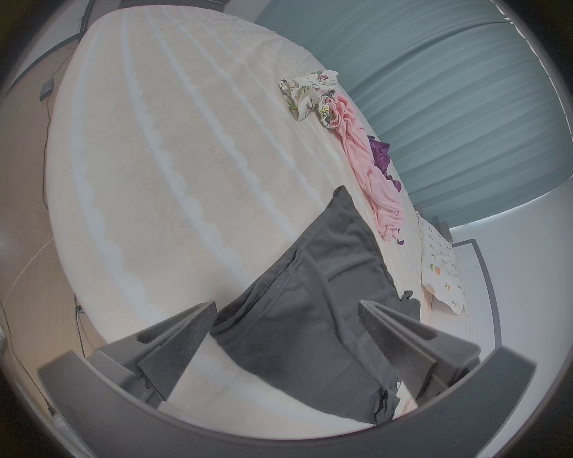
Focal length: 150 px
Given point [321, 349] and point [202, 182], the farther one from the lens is point [321, 349].
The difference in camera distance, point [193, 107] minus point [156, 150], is 3.3cm.
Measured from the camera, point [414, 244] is 67.0cm away.
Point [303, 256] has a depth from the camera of 18.2cm.
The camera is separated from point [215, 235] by 13.2cm.
